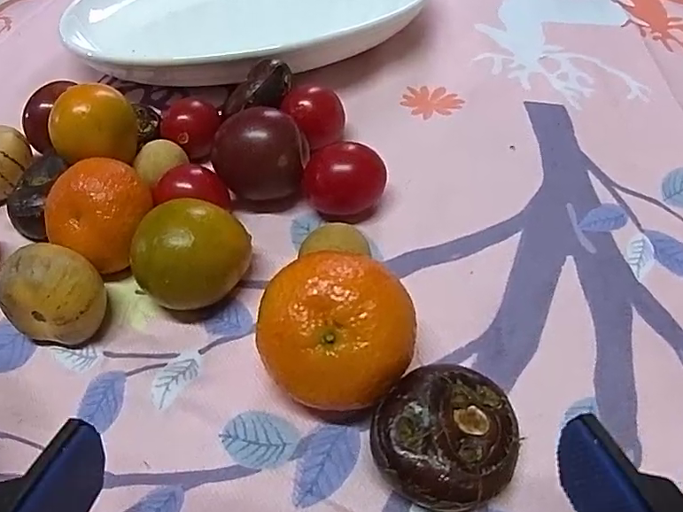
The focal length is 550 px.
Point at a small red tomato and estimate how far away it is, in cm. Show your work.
Position in the image: (343, 182)
Edge pixels: (303, 180), (385, 180)
Apparent span = 385 − 303 = 82 px
Actual span ≈ 3.2 cm
Distance = focal length × actual span ÷ apparent span = 550 × 3.2 ÷ 82 = 21.5 cm
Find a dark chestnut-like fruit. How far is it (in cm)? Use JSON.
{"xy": [28, 197], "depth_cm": 21.3}
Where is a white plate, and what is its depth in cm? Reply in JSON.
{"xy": [186, 18], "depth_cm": 35.5}
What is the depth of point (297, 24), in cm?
33.6
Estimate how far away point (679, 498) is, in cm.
7.2
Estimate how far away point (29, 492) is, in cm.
7.7
